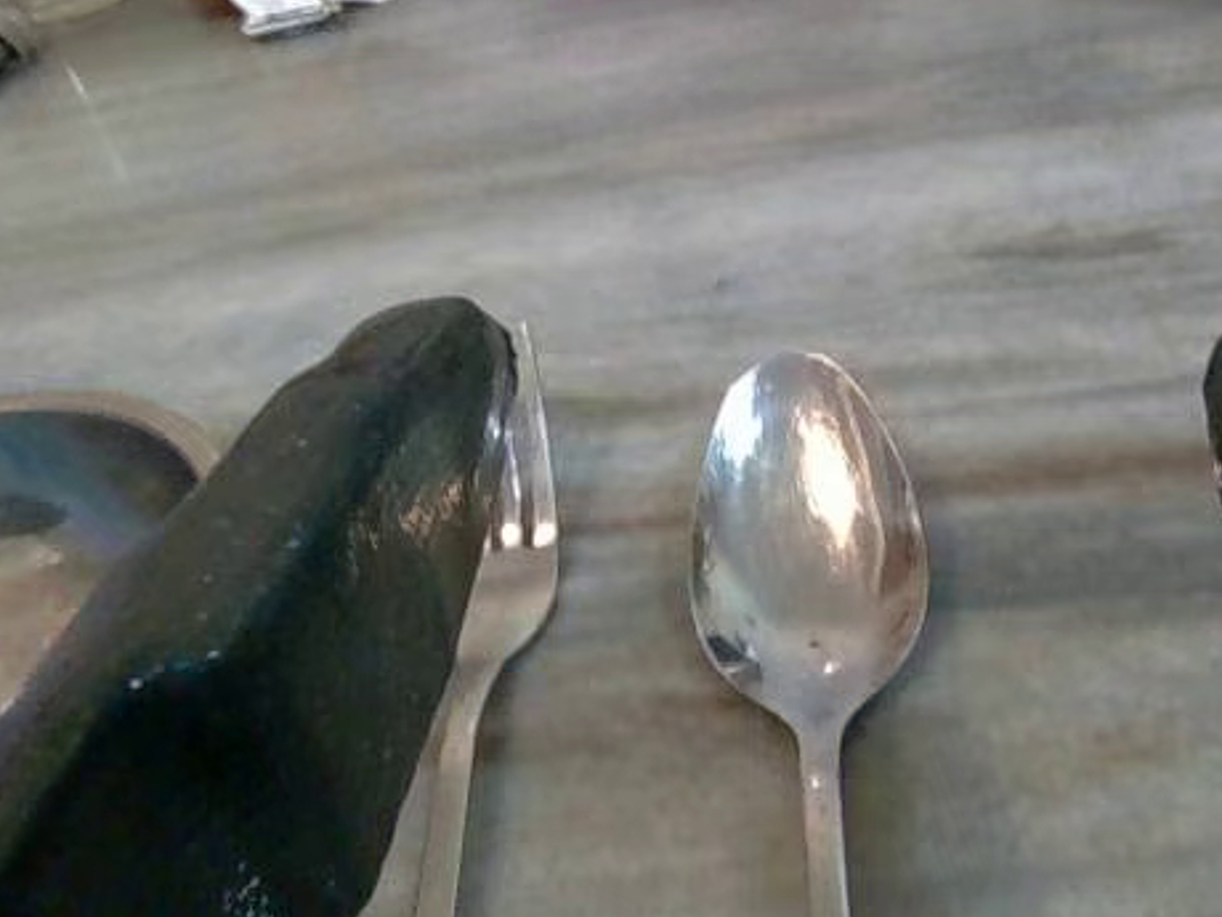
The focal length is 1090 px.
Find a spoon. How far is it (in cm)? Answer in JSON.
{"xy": [811, 540], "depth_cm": 17.2}
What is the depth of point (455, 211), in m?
0.318
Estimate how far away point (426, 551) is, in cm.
8.0
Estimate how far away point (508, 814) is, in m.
0.160
